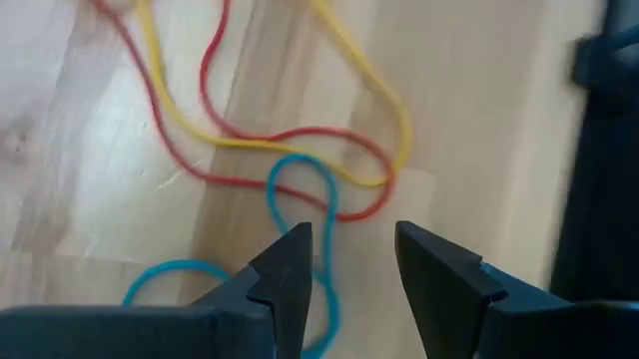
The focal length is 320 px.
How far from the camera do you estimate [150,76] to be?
100 mm

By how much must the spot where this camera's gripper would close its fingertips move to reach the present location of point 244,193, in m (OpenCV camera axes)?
(-0.037, -0.015, 0.003)

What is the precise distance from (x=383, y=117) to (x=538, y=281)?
130mm

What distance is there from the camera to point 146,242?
0.102 m

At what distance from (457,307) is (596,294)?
0.171 m

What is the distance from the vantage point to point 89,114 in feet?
0.311

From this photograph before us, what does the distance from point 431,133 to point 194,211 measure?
0.102 m

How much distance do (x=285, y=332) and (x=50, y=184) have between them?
0.265 feet

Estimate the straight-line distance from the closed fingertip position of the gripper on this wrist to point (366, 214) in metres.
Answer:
0.024

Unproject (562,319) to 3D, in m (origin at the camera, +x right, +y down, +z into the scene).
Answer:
(0.030, 0.017, 0.040)

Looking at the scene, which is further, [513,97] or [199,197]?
[513,97]

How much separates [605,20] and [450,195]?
14.8cm

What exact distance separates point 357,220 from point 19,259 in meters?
0.108

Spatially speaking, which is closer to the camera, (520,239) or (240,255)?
(240,255)

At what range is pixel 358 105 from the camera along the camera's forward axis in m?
0.128

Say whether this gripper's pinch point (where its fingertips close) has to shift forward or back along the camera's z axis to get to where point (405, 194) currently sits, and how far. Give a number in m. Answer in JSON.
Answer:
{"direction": "forward", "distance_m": 0.029}

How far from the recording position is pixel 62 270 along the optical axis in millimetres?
94

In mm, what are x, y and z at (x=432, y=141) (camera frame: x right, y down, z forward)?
(49, -19, 142)

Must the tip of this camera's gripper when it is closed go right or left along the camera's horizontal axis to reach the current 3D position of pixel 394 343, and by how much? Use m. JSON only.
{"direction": "right", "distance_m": 0.022}

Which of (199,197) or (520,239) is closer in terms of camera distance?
(199,197)

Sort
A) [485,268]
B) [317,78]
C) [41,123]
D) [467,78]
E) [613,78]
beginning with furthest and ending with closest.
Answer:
[613,78] → [467,78] → [317,78] → [41,123] → [485,268]

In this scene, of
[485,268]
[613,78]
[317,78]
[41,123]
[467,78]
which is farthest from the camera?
[613,78]

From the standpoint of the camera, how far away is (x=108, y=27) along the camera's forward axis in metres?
0.095

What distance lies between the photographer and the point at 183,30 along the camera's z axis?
0.337ft

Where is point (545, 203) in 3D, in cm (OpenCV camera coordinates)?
(12.1, 1.1, 17.3)

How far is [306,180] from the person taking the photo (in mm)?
121

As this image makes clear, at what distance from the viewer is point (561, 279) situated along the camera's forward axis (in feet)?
0.581
